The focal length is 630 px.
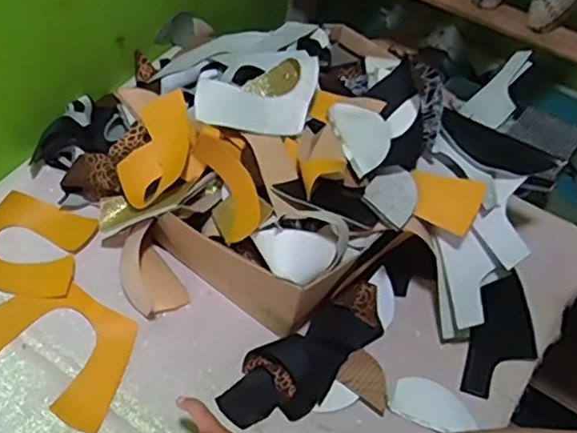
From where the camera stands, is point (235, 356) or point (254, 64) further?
point (254, 64)

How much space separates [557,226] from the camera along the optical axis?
0.804 m

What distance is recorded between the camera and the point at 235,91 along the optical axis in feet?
2.091

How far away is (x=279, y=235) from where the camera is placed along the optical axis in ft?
1.908

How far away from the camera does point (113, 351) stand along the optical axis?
61.6 centimetres

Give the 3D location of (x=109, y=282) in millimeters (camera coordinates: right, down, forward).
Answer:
(-195, 71, 657)

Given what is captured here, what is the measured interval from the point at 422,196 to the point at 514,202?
202 millimetres

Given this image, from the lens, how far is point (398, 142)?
666 mm

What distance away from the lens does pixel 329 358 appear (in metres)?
0.629

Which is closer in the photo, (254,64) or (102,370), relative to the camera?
(102,370)

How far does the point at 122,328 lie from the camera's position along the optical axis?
632 mm

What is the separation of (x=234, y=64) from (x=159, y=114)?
12.1 centimetres

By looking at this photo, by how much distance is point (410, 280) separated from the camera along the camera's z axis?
0.740 metres

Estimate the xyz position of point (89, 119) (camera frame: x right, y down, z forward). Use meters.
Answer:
(-0.257, -0.124, 0.786)

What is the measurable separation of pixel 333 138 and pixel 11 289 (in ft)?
1.236

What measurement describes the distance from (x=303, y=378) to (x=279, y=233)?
0.150 meters

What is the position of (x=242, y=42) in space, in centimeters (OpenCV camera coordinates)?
(-6.3, -21.8, 80.8)

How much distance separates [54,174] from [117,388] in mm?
295

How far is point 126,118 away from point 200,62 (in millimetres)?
114

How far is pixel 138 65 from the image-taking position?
85.3 cm
